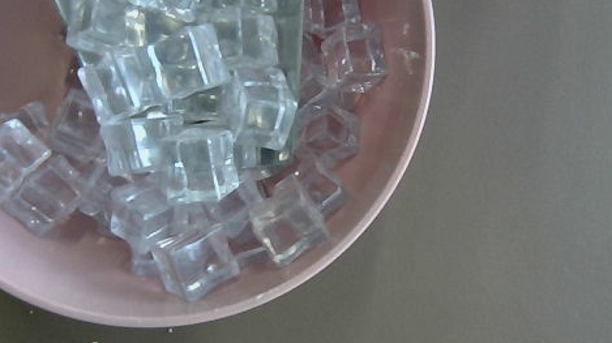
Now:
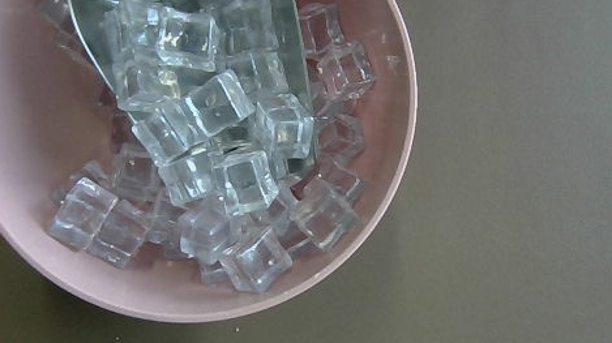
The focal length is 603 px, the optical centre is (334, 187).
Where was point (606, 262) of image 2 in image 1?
[607, 339]
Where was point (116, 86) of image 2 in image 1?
[70, 16]
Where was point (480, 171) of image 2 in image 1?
[487, 206]
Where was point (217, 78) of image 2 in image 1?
[187, 31]
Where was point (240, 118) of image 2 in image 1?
[207, 85]
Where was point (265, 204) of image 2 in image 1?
[216, 196]
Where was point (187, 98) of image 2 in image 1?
[150, 48]
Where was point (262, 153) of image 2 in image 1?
[228, 133]
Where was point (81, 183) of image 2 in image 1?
[9, 125]
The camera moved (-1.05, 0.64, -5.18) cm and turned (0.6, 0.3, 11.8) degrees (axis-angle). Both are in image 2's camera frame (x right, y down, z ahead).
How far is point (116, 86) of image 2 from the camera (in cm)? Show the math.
Match in image 1: (70, 16)
Lens distortion: small
Corrected for the turn = (70, 16) rotated by (-0.6, -0.3, -11.8) degrees = (38, 80)
Shift in x = 38 - 116 = -78 px
Pixels from centre = 38 - 334 = -296 px
Depth = (focal length * move right - pixels from centre * move ahead) / shift = (603 * (-1.05) - (-296) * (-5.18)) / (-78) = (-633.15 - 1533.28) / (-78) = -2166.43 / (-78) = 27.8 cm
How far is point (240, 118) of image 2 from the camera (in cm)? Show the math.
Match in image 1: (207, 85)
Lens distortion: small
Corrected for the turn = (207, 85) rotated by (-0.6, -0.3, -11.8) degrees = (186, 120)
Shift in x = 186 - 240 = -54 px
Pixels from centre = 186 - 334 = -148 px
Depth = (focal length * move right - pixels from centre * move ahead) / shift = (603 * (-1.05) - (-148) * (-5.18)) / (-54) = (-633.15 - 766.64) / (-54) = -1399.79 / (-54) = 25.9 cm
